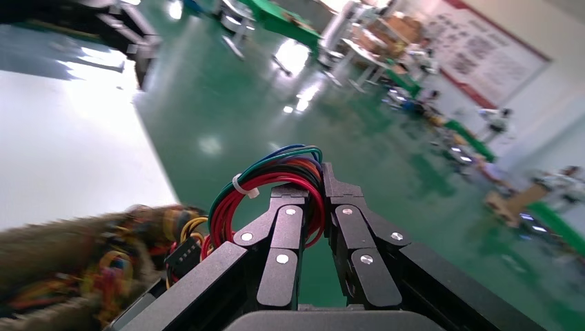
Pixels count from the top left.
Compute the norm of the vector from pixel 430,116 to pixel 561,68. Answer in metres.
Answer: 1.87 meters
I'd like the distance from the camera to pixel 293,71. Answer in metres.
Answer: 4.03 meters
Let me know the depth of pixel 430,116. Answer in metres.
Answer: 5.49 meters
